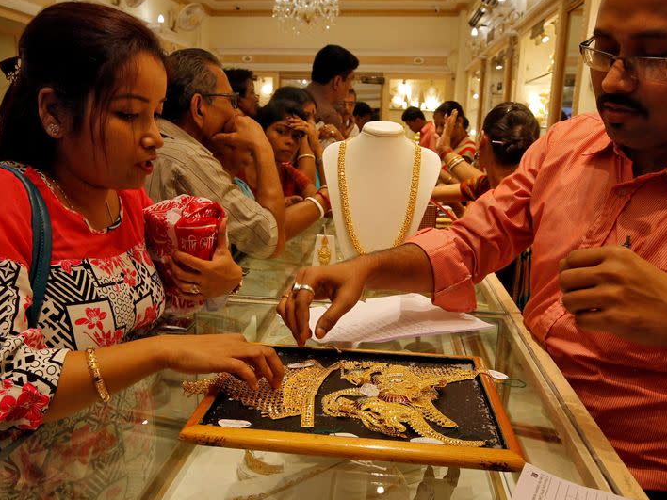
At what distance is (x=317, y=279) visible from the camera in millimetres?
1136

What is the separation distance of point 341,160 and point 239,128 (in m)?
0.40

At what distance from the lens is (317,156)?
311 centimetres

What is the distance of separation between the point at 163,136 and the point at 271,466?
1.15m

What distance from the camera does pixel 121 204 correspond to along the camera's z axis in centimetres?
114

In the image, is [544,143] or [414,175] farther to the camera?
[414,175]

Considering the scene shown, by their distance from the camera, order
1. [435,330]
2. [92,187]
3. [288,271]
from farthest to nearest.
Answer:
[288,271] > [435,330] > [92,187]

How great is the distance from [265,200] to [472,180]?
1576 millimetres

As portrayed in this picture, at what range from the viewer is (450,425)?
2.68 feet

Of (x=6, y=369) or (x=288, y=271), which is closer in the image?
(x=6, y=369)

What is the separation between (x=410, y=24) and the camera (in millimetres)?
10503

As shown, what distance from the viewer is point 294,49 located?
10.8 meters

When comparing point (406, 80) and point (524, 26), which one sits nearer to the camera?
point (524, 26)

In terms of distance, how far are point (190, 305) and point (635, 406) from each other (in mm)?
962

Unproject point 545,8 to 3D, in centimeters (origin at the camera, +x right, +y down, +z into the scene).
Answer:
(198, -224, 479)

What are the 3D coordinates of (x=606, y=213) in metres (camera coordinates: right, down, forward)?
(0.58, -0.08, 1.09)

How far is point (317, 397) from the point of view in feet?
2.93

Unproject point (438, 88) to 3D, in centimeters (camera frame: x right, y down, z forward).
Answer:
(219, -335, 1078)

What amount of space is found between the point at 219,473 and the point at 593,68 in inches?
39.7

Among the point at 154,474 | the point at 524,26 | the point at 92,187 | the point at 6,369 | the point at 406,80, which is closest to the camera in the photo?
the point at 6,369

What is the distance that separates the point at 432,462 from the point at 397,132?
1456 mm

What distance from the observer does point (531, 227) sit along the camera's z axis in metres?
1.38

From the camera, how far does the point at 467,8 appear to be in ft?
32.4
